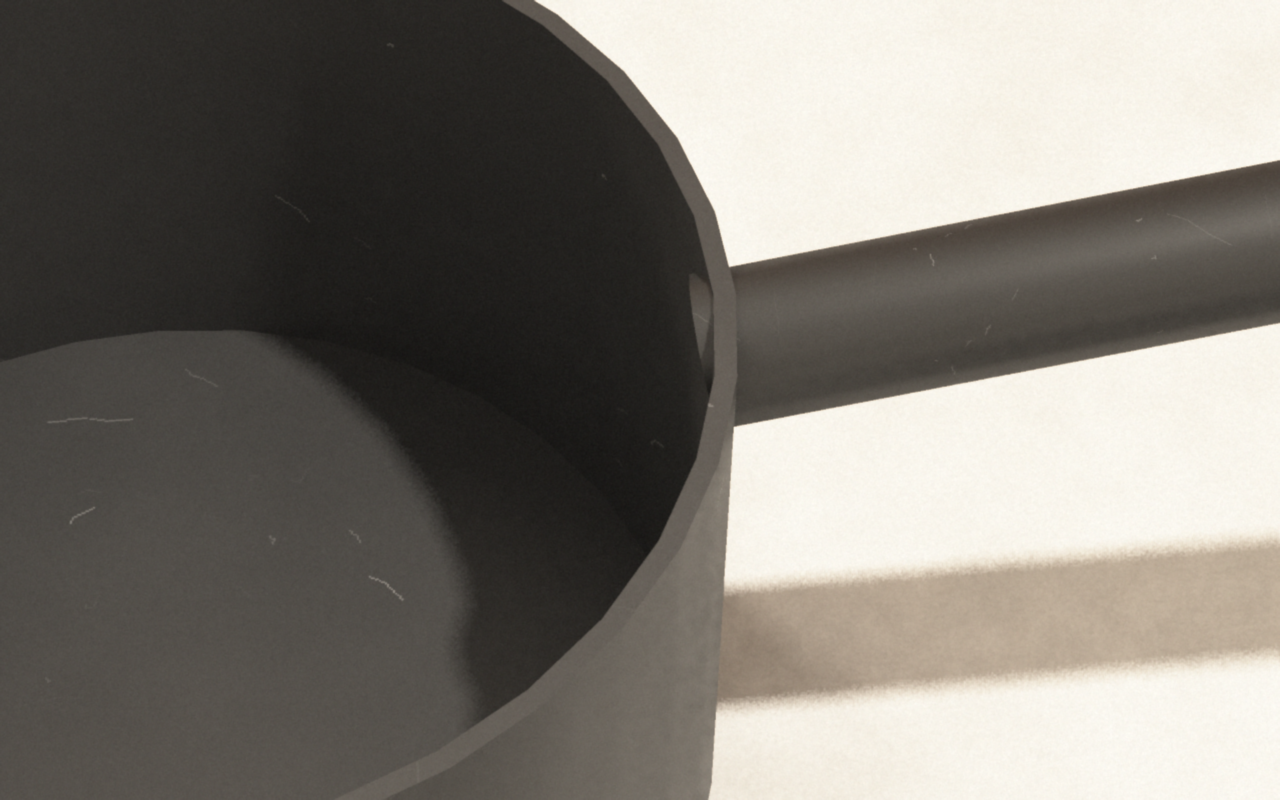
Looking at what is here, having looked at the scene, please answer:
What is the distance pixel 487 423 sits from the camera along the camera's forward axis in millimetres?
646

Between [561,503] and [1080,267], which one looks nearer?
[1080,267]

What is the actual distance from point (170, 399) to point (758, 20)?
131mm

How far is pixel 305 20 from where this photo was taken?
0.603m

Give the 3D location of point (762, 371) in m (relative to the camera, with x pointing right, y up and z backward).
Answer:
(0.016, 0.004, -0.540)

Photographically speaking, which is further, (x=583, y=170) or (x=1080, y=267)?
(x=583, y=170)

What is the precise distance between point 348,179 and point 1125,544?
13.4 centimetres

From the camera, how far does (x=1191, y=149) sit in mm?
689

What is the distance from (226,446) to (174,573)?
0.086ft

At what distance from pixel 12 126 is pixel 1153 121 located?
0.199 meters

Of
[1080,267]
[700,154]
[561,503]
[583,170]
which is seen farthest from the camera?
[700,154]

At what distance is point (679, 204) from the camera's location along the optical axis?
557 mm

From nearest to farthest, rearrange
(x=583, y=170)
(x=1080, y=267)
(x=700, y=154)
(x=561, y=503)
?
(x=1080, y=267) < (x=583, y=170) < (x=561, y=503) < (x=700, y=154)

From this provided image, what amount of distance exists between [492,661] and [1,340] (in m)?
0.101

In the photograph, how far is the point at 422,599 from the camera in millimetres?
623

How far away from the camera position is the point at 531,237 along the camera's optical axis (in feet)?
2.002

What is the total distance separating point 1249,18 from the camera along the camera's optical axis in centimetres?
70.9

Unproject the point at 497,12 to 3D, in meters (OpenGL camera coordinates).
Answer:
(-0.020, 0.056, -0.580)

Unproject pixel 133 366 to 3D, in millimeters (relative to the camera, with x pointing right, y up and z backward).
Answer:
(-82, 5, -654)

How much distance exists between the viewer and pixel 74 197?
63.2 cm

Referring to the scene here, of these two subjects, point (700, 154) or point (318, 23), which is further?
point (700, 154)

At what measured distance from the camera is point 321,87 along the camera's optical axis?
0.612 m

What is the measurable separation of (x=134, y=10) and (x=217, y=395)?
0.240ft
